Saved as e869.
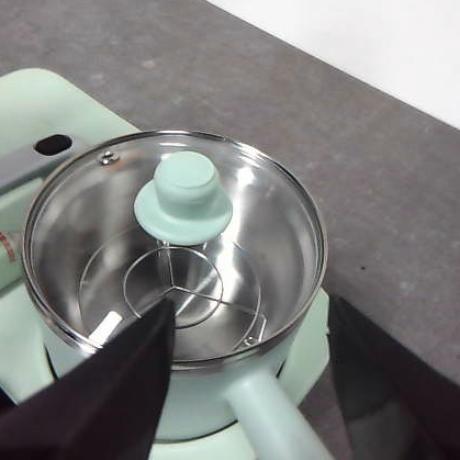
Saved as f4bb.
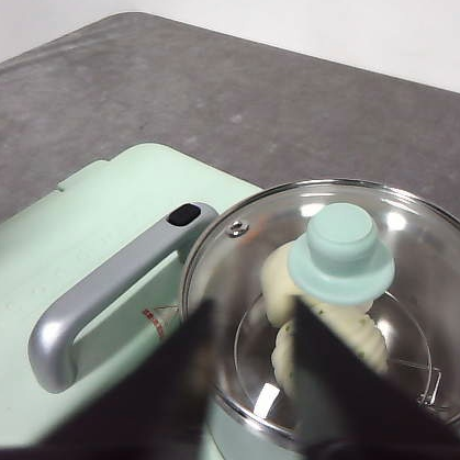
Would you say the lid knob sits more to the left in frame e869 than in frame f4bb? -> yes
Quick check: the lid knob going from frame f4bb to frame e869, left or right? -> left
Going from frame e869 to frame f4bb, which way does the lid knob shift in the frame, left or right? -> right
